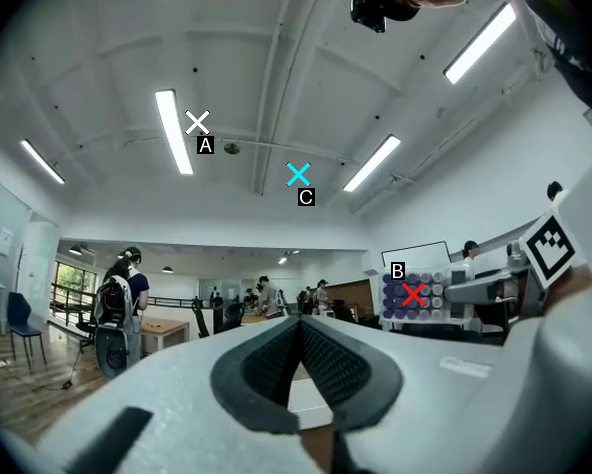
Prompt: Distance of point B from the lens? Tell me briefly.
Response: 0.20 m.

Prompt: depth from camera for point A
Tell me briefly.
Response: Somewhere near 1.83 m.

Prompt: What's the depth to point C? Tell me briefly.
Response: Looks like 3.05 m.

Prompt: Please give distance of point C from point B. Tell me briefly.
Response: It comes to 3.15 m.

